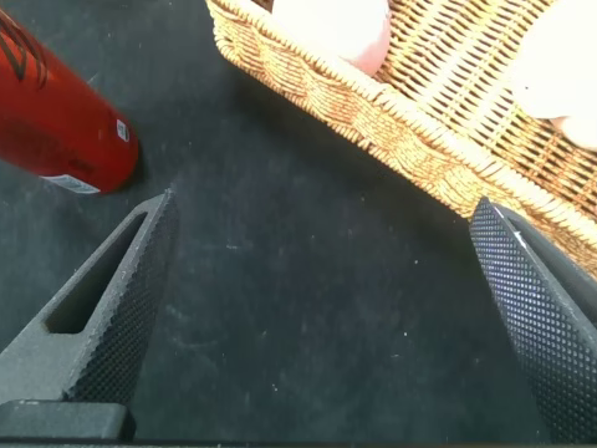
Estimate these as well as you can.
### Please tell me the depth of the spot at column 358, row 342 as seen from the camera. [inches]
8.6 in

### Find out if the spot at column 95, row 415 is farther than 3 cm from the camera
Yes

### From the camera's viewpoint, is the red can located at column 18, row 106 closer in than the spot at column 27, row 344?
No

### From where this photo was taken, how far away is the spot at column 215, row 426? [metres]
0.217 m

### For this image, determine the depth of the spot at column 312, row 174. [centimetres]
24.1 cm

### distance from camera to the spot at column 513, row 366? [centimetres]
21.0 cm

